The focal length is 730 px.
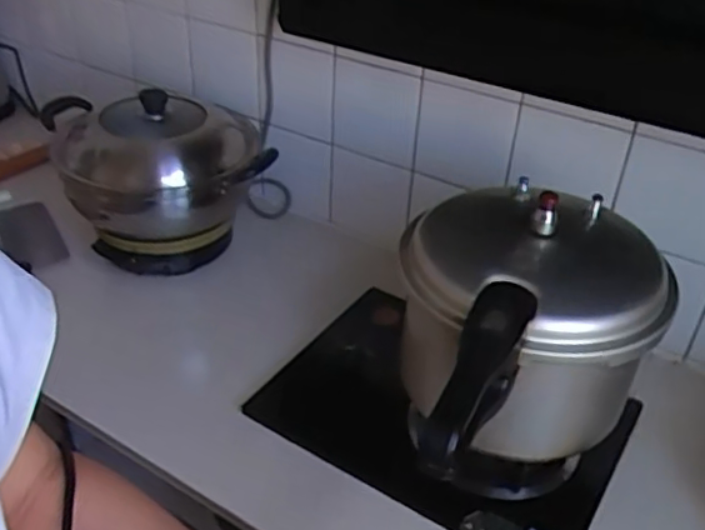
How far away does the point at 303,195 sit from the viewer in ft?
4.037

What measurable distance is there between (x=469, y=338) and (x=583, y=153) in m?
0.437

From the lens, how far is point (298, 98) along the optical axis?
112.3cm

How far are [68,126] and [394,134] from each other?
0.478m

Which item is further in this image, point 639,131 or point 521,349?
point 639,131

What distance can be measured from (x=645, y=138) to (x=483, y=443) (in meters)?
0.437

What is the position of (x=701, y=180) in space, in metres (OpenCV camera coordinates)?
(0.432, -0.104, 0.901)

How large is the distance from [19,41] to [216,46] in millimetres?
454

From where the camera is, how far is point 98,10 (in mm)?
1229

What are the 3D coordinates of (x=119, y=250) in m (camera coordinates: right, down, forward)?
(-0.339, -0.021, 1.059)

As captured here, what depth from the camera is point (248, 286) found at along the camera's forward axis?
1147 mm

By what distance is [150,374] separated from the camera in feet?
3.571

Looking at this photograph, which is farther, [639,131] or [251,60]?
[251,60]

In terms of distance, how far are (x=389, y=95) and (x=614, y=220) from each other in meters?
0.381

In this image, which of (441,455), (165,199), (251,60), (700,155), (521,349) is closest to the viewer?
(441,455)

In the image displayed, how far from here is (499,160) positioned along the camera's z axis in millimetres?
1031

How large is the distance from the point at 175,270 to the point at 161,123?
219 mm

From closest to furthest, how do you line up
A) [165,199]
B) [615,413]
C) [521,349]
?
[521,349] < [615,413] < [165,199]

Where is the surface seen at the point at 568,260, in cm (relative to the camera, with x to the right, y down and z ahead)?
(21.1, -0.4, 71.4)

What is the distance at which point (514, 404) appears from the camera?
0.722m

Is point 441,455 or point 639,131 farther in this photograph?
point 639,131

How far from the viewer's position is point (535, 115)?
960mm

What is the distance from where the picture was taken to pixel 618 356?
66.2 cm
